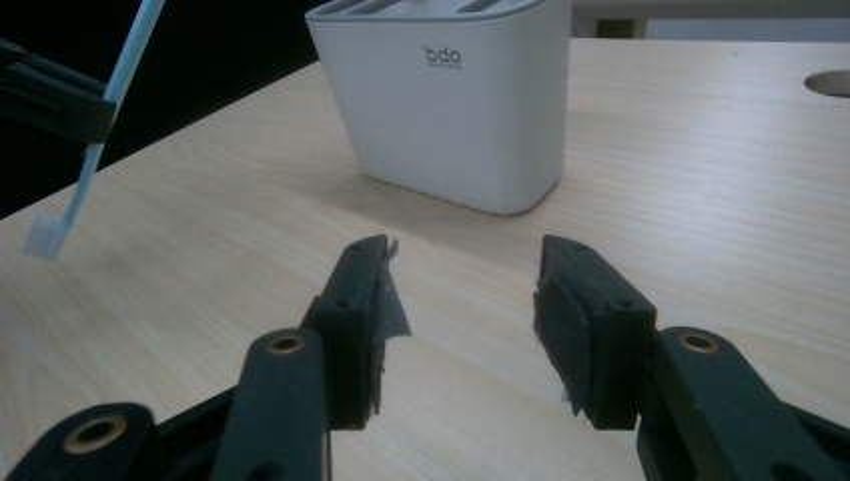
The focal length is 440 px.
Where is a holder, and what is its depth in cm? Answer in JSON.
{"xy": [452, 99], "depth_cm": 21.7}
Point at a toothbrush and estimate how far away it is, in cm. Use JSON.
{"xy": [111, 91], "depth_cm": 21.2}
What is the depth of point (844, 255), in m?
0.191
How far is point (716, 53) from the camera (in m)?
0.377
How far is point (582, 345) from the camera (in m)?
0.078
